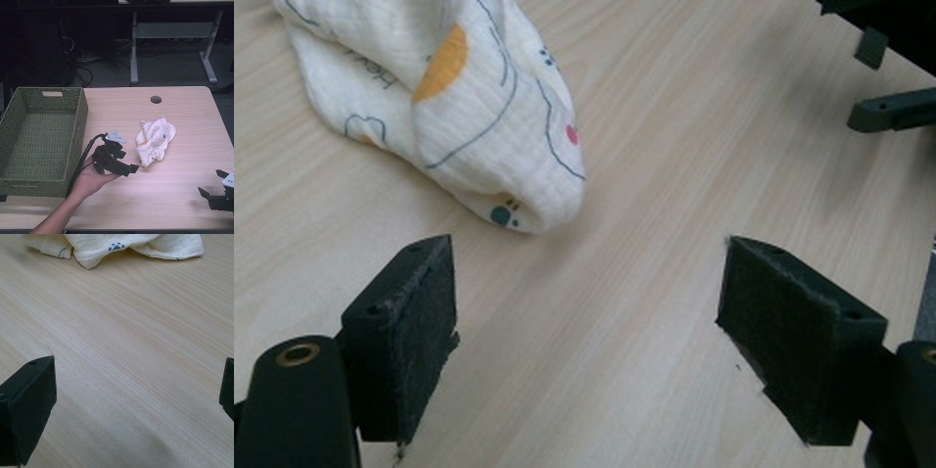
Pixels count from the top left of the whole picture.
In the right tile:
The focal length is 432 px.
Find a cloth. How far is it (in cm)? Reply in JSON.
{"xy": [458, 107], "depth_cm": 15.3}
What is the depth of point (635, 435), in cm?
17.7
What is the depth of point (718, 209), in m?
0.239
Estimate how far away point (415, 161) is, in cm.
19.7
